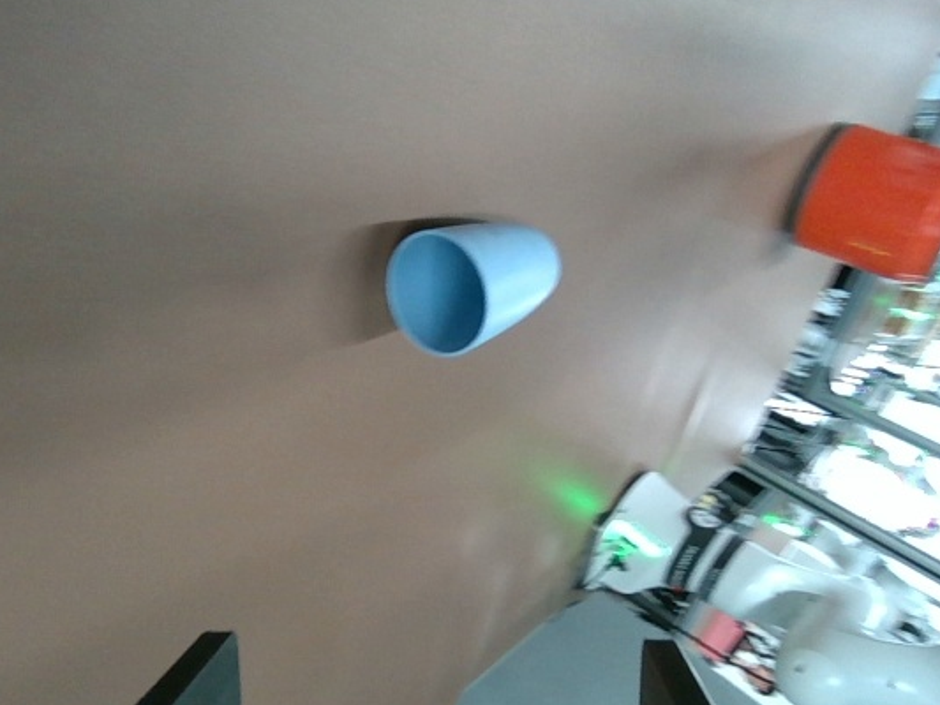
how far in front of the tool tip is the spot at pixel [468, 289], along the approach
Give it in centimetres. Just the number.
29.7

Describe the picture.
A tilted view of a brownish surface with a light blue cup in the middle, a red-orange object to the right, and white robotic equipment with a green light in the lower right.

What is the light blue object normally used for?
Holding drinks

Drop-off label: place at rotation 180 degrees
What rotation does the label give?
180 degrees

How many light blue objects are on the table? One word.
One

